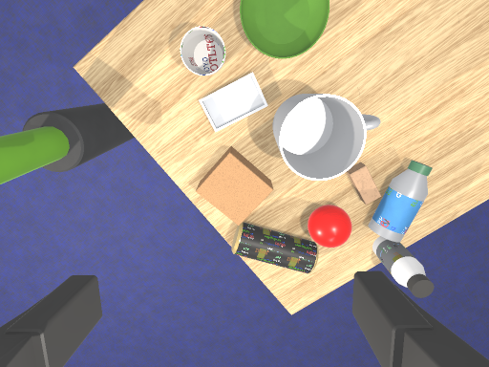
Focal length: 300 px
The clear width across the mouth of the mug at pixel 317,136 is 3.7 inches.
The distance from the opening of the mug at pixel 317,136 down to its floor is 4.4 inches.
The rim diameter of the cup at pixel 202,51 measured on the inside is 2.0 inches.
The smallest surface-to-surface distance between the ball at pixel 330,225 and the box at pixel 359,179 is 1.3 inches.
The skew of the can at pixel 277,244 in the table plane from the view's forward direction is 72 degrees.
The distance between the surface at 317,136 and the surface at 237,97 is 5.2 inches.
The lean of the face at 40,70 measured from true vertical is 90 degrees.
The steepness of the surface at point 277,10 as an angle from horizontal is 0 degrees.
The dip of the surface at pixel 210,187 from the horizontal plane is 0 degrees.
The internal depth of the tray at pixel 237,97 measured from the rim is 0.3 inches.
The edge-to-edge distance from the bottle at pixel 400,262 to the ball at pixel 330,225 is 2.7 inches.
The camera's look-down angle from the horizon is 71 degrees.
